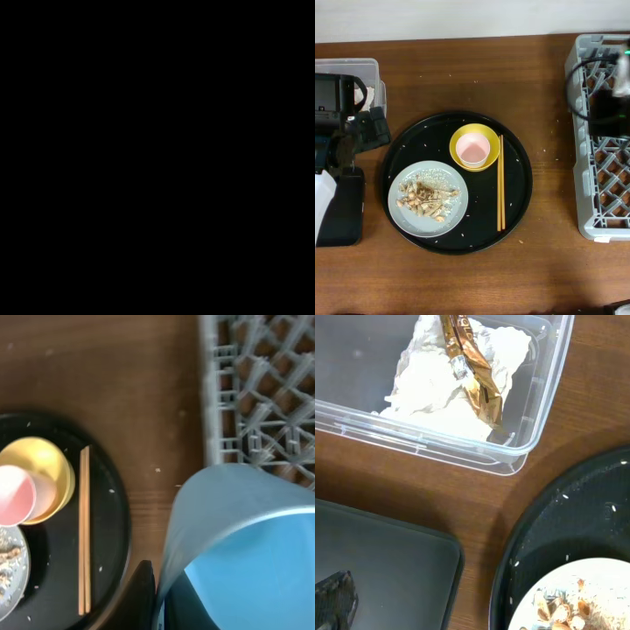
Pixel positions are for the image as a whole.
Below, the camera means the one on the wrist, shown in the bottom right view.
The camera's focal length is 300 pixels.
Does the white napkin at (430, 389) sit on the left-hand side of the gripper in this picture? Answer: Yes
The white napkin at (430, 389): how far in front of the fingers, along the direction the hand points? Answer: Looking down the gripper's axis, the fingertips are behind the white napkin at (430, 389) by 24.9 cm.
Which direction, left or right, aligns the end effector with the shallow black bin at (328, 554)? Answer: The lateral correction needed for the shallow black bin at (328, 554) is to the left.
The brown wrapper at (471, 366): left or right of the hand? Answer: Relative to my fingers, the brown wrapper at (471, 366) is on my left.
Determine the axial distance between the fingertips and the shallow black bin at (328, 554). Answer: The forward distance from the fingertips along the tool axis to the shallow black bin at (328, 554) is 17.1 cm.
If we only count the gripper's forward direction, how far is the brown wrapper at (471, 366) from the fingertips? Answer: Measured along the approach axis, the fingertips are short of the brown wrapper at (471, 366) by 24.7 cm.
